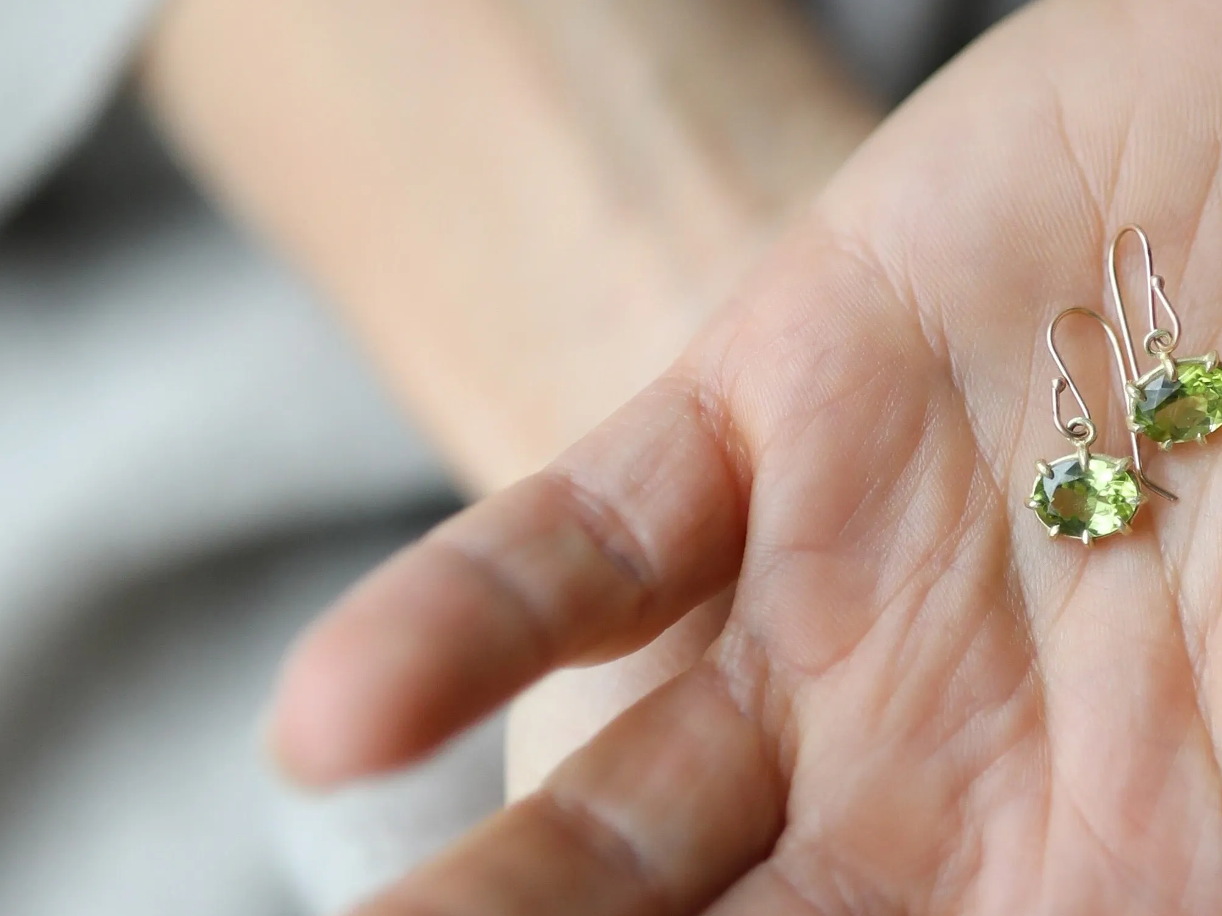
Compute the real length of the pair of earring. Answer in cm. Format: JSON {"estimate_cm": 2.6}
